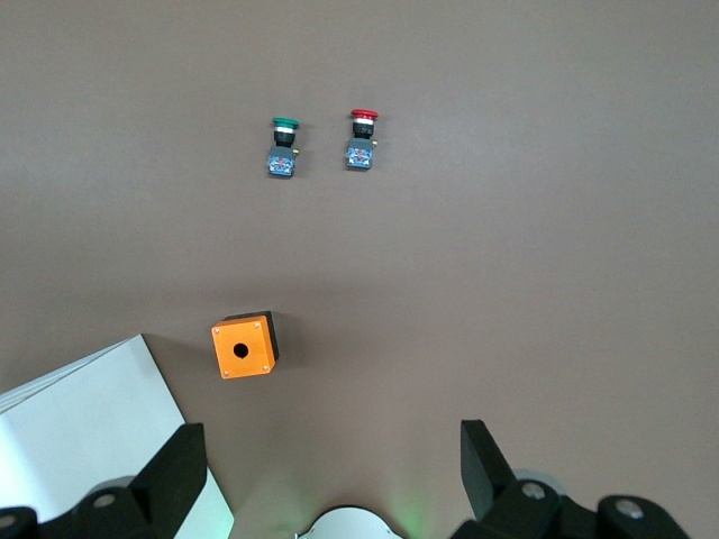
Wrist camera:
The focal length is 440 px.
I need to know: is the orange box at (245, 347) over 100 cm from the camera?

no

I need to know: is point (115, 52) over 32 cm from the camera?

yes

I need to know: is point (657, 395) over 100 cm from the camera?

no

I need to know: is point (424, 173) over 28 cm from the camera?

yes

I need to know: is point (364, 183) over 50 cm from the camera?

yes

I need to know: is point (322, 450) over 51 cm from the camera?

yes

